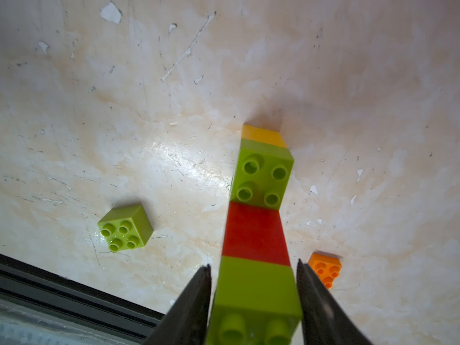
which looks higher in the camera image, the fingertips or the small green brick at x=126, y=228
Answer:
The small green brick at x=126, y=228.
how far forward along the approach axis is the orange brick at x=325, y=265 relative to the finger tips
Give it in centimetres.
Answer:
Approximately 7.8cm.
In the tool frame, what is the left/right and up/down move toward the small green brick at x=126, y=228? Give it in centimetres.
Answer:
Left: 11.1cm and down: 3.2cm.
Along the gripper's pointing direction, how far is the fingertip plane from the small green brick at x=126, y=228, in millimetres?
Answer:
Approximately 64mm.
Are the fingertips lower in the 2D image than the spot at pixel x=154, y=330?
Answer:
No.
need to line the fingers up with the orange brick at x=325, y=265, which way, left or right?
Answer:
Right.
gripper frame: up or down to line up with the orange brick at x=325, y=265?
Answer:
Down.
